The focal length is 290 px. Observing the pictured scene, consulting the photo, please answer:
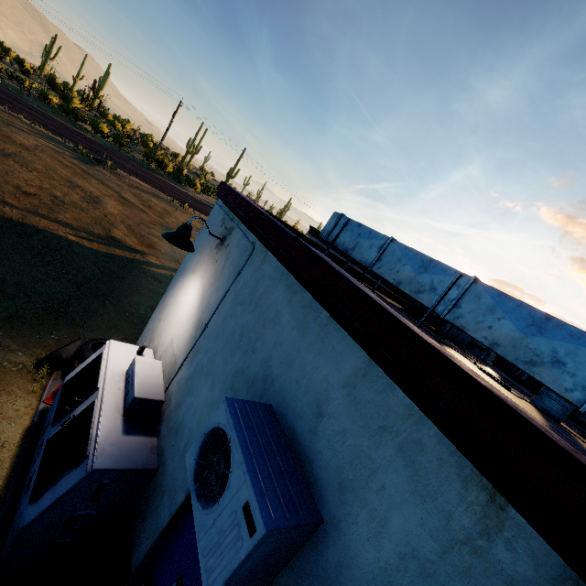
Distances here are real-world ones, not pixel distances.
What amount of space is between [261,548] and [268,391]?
3.25 ft

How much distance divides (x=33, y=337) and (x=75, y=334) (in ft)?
2.34

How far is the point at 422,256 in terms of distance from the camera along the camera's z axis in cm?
281

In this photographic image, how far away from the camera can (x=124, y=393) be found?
11.8 feet

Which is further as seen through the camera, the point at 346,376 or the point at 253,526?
the point at 346,376

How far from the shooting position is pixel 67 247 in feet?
30.2

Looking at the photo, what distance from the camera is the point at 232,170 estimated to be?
5888 cm

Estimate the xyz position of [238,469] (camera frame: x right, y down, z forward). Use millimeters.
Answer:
(-285, 922, 1532)

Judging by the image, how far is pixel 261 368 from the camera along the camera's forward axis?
2398mm

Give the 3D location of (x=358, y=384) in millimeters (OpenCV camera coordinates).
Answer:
(373, 520, 1671)

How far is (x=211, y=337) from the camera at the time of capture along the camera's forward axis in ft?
10.8

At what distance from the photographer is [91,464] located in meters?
2.75

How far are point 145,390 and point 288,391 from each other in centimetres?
223

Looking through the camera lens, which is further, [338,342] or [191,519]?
[191,519]

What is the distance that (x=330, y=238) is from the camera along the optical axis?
395 centimetres

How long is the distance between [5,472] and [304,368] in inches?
169

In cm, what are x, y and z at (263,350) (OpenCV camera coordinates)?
(-25, 48, 247)

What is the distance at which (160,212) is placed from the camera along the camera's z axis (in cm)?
1938

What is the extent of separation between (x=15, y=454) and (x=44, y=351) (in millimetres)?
2187

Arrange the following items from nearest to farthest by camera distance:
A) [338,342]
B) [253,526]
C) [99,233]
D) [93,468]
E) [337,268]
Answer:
[253,526]
[338,342]
[337,268]
[93,468]
[99,233]

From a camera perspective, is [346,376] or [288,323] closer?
[346,376]

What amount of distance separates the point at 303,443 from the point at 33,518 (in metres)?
2.85

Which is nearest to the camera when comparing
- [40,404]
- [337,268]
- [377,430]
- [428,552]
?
[428,552]
